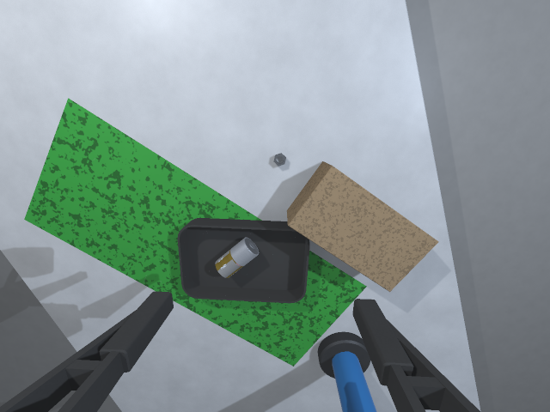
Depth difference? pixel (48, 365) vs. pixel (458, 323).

0.958m

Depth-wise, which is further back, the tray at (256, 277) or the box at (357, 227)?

The tray

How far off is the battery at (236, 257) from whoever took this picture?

0.330m

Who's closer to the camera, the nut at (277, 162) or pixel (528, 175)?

The nut at (277, 162)

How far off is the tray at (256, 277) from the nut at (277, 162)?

0.192m

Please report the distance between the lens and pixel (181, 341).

0.420m

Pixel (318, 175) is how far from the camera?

0.294m

